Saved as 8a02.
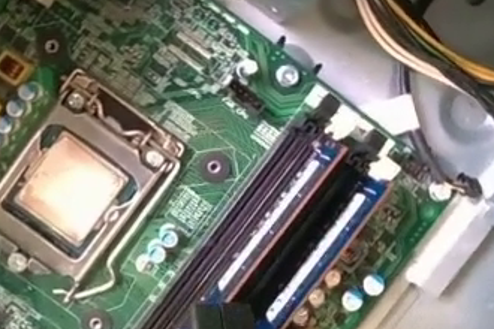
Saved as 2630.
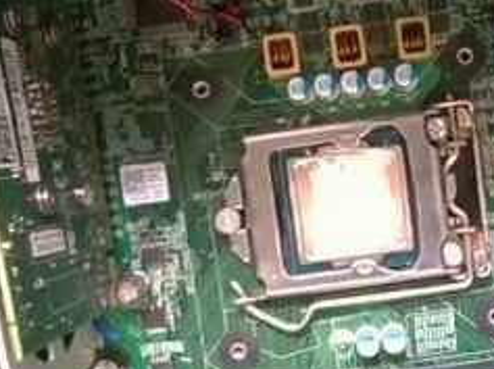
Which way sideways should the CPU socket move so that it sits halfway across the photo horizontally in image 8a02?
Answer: right
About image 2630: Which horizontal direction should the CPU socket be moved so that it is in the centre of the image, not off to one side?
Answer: left
